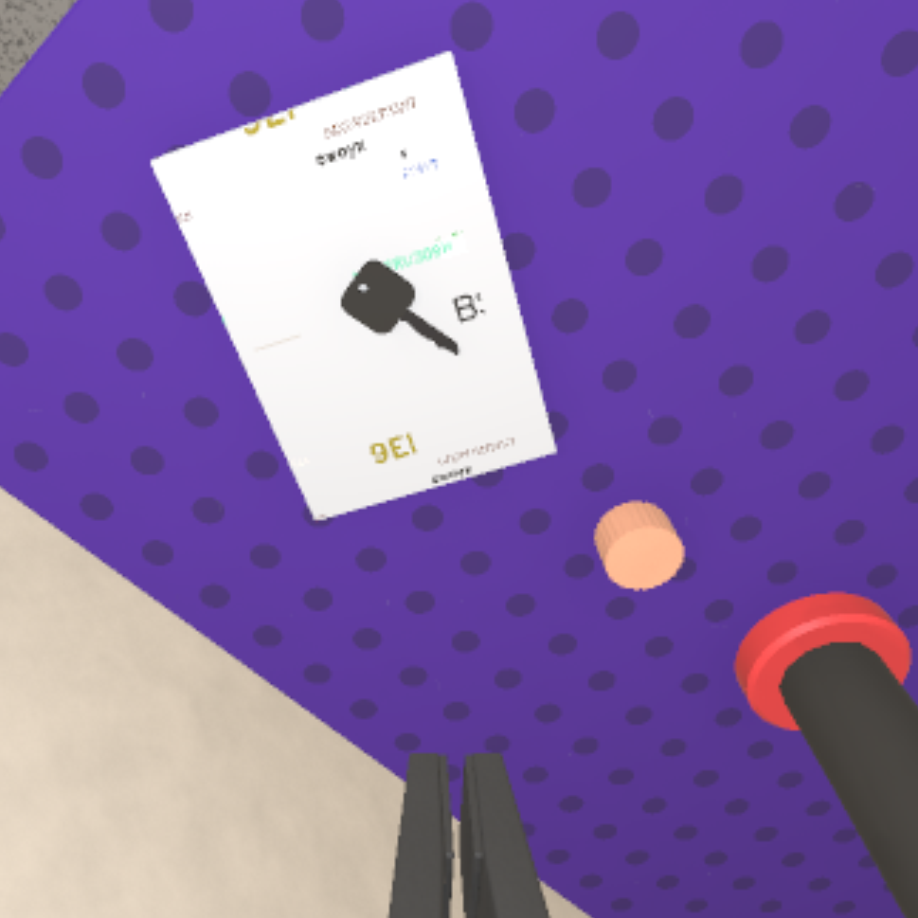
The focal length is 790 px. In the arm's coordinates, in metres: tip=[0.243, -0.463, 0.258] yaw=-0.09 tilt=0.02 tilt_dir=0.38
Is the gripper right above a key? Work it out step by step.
Key: pixel (387, 305)
Spot straight below the gripper: (406, 303)
Gap right in the image ≈ -0.008 m
Gap up in the image ≈ -0.002 m
Image right, in the arm's axes = (cos(yaw), sin(yaw)) = (cos(-0.09), sin(-0.09)) = (0.996, -0.090)
Image up, in the arm's axes = (-sin(yaw), cos(yaw)) = (0.090, 0.996)
Move = gap right × image right + gap up × image up = -0.008 × (0.996, -0.090) + (-0.002) × (0.090, 0.996) = (-0.008, -0.001) m
Target = tip + move = (0.243, -0.463) + (-0.008, -0.001) = (0.235, -0.464) m
Length of the move = √((-0.008)² + (-0.001)²) = 0.008 m
Lined up (within 0.02 m)? 0.008 < 0.02, so yes
